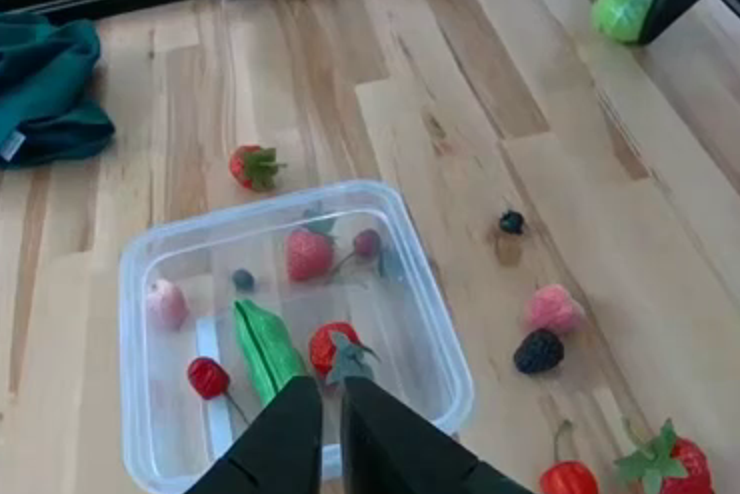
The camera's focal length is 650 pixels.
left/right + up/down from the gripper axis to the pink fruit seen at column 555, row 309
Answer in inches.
To center the pink fruit seen at column 555, row 309 on the tool axis, the gripper moves 5.9 in to the right and 3.2 in down.
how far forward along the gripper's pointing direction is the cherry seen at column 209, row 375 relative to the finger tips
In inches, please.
Ignoring sideways offset, the cherry seen at column 209, row 375 is ahead of the fingertips along the tool axis by 10.2 in.
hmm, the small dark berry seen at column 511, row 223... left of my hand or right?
To grasp the small dark berry seen at column 511, row 223, the jaws have to slide right.
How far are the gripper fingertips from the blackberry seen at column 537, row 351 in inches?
The distance separating the blackberry seen at column 537, row 351 from the fingertips is 11.5 in.
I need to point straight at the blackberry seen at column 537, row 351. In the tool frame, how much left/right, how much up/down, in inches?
To line the gripper up with the blackberry seen at column 537, row 351 in its own frame, it should move 5.3 in to the right and 3.9 in down.
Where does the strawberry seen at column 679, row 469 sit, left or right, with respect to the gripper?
With respect to the fingers, the strawberry seen at column 679, row 469 is located on the right.
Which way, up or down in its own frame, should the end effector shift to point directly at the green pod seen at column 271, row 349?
In the gripper's own frame, the vertical direction toward the green pod seen at column 271, row 349 is down.
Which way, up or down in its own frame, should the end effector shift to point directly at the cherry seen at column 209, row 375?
To aim directly at the cherry seen at column 209, row 375, the end effector must shift, in its own frame, down.
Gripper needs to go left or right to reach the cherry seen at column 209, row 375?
In this image, the cherry seen at column 209, row 375 sits on the gripper's left.
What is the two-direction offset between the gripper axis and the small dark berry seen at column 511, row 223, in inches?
To center the small dark berry seen at column 511, row 223 on the tool axis, the gripper moves 5.7 in to the right and 1.8 in down.
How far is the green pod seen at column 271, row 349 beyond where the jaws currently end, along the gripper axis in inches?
In the gripper's forward direction, the gap from the tips to the green pod seen at column 271, row 349 measures 10.4 in.
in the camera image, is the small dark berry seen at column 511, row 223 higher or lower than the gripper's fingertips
In the camera image, the small dark berry seen at column 511, row 223 appears higher than the gripper's fingertips.
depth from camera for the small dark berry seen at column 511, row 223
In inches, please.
The small dark berry seen at column 511, row 223 appears at a camera distance of 17.3 in.
